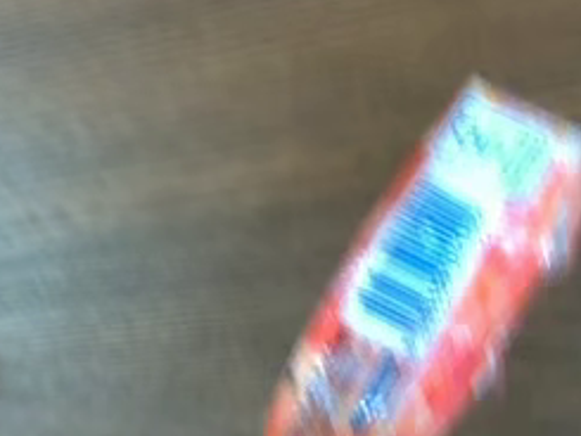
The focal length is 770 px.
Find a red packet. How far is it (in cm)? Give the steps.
Pixel: (465, 242)
Endpoints: (354, 246), (505, 339)
Size in pixels = √((505 − 354)² + (339 − 246)²) = 177 px
True size ≈ 3.1 cm
Depth = focal length × true size / size in pixels = 770 × 3.1 / 177 = 13.5 cm
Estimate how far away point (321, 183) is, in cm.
18.9
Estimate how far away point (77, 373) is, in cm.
19.8
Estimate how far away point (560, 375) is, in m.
0.174
